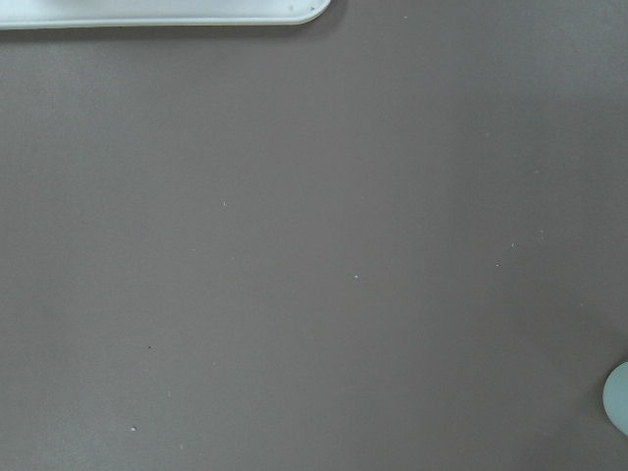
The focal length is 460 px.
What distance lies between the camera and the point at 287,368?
1.126ft

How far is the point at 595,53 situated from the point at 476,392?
281 mm

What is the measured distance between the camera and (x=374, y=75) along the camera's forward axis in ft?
1.16

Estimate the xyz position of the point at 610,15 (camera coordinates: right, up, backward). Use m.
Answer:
(0.235, 0.177, -0.359)

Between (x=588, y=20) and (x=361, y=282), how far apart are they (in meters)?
0.27

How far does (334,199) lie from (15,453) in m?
0.31

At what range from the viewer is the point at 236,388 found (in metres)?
0.34

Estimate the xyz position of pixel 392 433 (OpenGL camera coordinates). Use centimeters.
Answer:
(5.8, -14.6, -34.2)

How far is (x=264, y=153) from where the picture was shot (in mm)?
351

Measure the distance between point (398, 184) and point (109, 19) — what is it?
255 millimetres

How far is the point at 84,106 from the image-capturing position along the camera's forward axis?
35.1 centimetres

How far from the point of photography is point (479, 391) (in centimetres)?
34.4

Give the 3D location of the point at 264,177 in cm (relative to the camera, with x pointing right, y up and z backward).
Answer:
(-3.8, 4.7, -35.0)

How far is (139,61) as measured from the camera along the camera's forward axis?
13.91 inches

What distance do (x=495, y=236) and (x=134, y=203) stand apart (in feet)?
0.91

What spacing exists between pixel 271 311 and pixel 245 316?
0.064 feet

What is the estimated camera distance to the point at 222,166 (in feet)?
1.15

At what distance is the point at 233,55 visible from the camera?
355 mm
